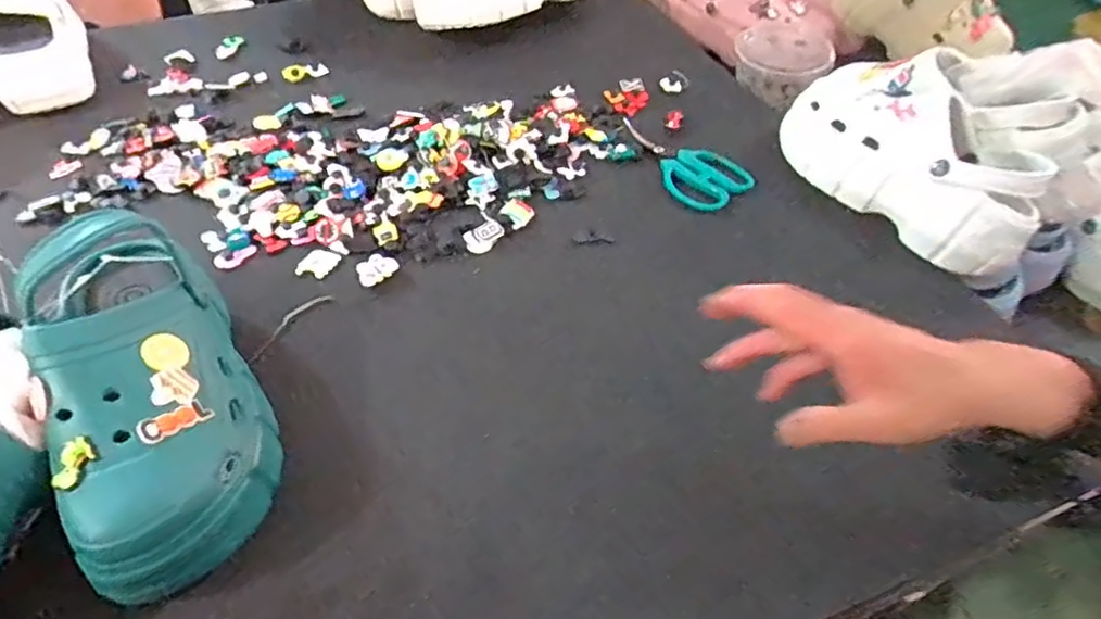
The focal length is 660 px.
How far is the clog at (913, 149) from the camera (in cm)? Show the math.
Edges: (815, 80), (1038, 229)
Actual size ~ 25.6 cm
Size in the image = sqrt((1038 - 815)**2 + (229 - 80)**2) = 268 px
Depth = focal length * actual size / size in the image = 660 * 25.6 / 268 = 63.0 cm
